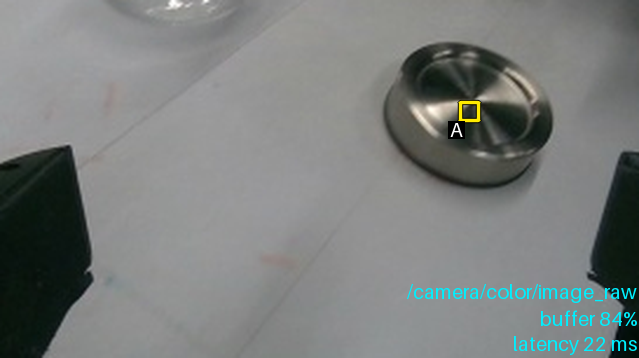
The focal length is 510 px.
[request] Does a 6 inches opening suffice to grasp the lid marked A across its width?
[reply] Yes
